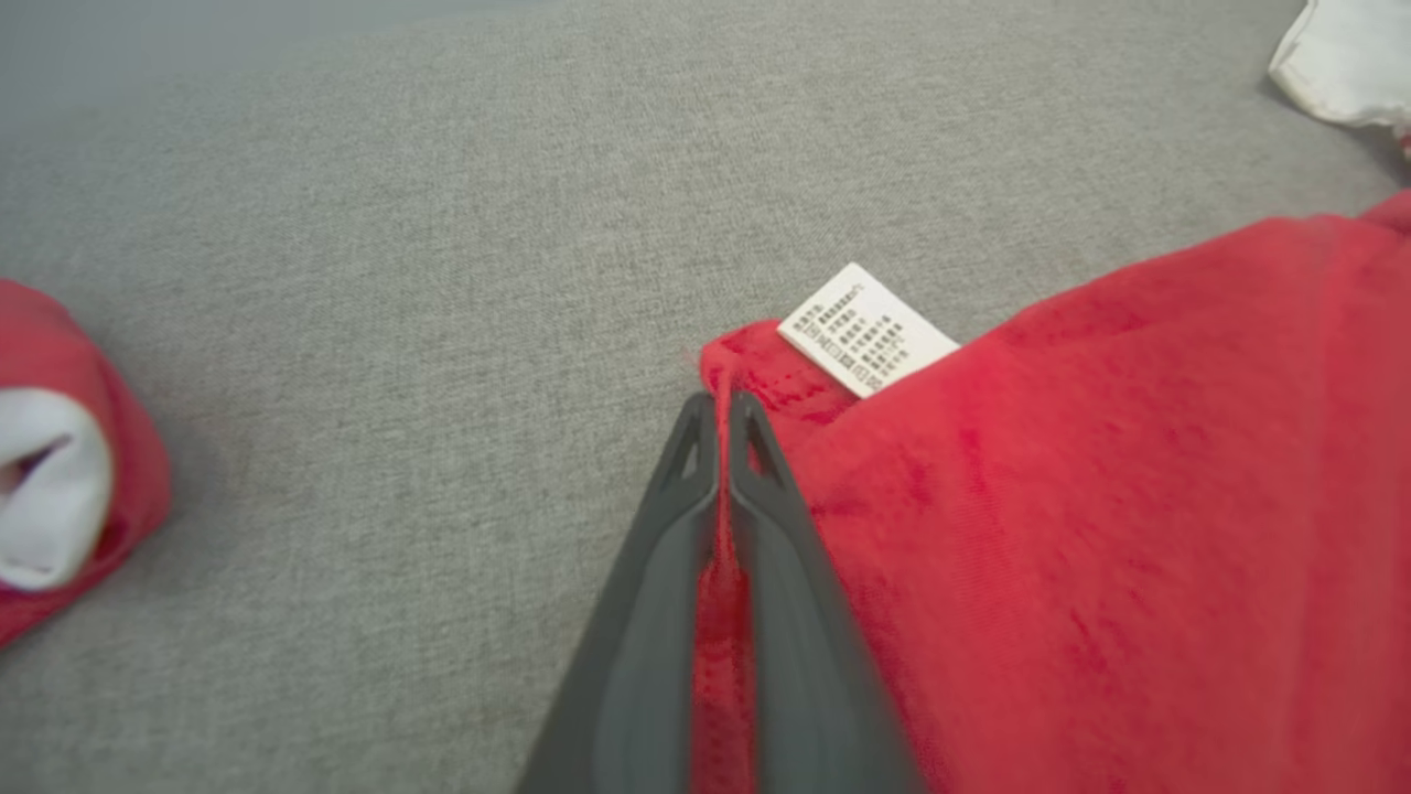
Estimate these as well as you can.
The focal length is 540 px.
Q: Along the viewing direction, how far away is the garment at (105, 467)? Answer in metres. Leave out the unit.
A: 0.075
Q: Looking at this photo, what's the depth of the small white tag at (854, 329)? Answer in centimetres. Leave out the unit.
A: 11.8
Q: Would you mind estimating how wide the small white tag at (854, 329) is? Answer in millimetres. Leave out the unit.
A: 27
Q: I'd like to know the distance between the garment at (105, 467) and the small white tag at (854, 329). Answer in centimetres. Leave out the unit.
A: 13.1
